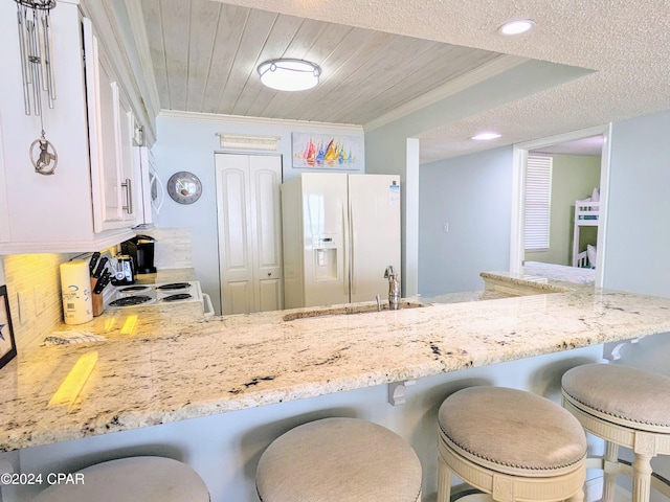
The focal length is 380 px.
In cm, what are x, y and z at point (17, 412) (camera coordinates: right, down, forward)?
(-61, 31, 73)

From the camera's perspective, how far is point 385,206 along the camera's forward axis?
3238 mm

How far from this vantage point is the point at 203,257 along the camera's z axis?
360cm

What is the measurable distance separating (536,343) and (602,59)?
4.03 feet

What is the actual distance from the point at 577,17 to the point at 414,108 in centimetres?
193

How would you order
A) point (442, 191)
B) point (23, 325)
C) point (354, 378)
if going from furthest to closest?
1. point (442, 191)
2. point (23, 325)
3. point (354, 378)

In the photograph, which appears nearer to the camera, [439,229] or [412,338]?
[412,338]

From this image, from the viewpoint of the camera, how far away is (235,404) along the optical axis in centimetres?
77

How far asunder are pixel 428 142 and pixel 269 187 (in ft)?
5.19

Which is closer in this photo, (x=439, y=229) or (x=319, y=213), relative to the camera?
(x=319, y=213)

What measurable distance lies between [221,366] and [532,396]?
1.01 meters

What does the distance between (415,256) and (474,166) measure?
4.50ft

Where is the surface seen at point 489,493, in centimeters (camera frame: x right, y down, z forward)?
(42, 66, 103)

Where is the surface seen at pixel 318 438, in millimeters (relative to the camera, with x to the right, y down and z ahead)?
(-43, 502, 1010)

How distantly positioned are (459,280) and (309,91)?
2687mm

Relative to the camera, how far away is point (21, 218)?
36.9 inches

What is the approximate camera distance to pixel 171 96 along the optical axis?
117 inches

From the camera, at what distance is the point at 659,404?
48.2 inches

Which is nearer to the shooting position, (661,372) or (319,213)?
(661,372)

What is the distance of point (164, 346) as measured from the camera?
1.08m

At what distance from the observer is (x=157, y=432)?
1.06 m

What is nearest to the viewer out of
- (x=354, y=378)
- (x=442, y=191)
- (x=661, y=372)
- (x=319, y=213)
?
(x=354, y=378)

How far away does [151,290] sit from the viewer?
251cm
